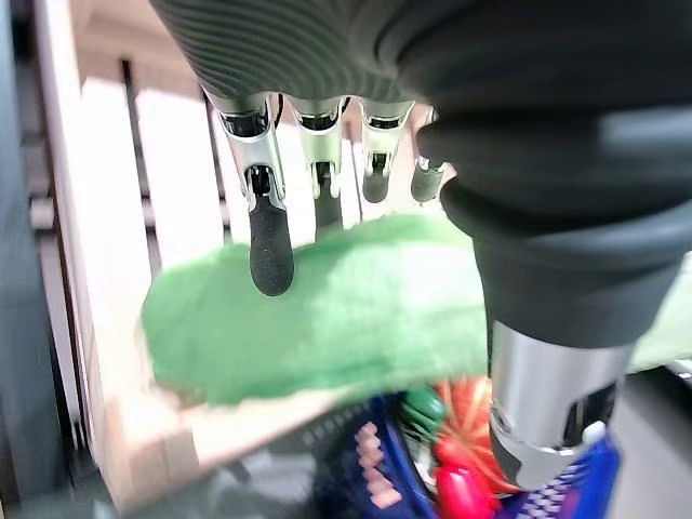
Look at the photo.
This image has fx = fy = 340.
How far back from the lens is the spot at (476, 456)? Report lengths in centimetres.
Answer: 58.6
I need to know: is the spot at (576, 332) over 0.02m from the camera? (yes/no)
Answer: yes
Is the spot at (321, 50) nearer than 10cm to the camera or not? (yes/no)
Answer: yes
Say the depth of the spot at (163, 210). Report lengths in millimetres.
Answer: 327
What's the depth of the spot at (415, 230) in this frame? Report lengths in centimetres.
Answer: 13.2
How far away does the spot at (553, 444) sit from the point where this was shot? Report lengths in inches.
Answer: 3.1
